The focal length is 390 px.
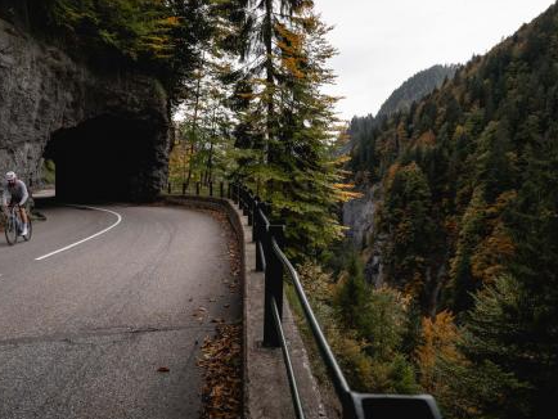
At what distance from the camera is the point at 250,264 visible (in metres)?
7.01

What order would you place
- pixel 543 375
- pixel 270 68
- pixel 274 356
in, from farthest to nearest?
pixel 270 68 → pixel 543 375 → pixel 274 356

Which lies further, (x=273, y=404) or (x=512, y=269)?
(x=512, y=269)

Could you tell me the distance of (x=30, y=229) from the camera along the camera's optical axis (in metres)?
11.3

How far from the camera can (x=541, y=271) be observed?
11.8m

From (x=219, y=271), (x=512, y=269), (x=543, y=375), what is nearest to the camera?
(x=219, y=271)

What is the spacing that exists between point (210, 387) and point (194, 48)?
26518 mm

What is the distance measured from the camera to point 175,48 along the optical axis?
25.0 meters

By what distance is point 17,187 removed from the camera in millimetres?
10693

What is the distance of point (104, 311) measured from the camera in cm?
516

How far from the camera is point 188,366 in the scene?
3.88 meters

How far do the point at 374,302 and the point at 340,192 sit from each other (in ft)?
64.5

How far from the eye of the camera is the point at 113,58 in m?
21.7

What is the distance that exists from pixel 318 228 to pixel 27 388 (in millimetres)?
11819

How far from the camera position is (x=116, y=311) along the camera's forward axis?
5.17 metres

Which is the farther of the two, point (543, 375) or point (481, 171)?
point (481, 171)

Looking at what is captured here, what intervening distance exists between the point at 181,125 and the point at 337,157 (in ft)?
65.6

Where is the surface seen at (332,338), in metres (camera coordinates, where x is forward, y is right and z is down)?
(7.03, 0.94, 2.35)

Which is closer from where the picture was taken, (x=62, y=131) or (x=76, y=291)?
(x=76, y=291)

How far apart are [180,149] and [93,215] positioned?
24.1 m

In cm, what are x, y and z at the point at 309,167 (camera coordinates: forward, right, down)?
(1425, 104, -150)

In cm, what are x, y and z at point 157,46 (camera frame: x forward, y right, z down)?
(1997, -636, -841)

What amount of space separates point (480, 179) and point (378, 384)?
70.8m
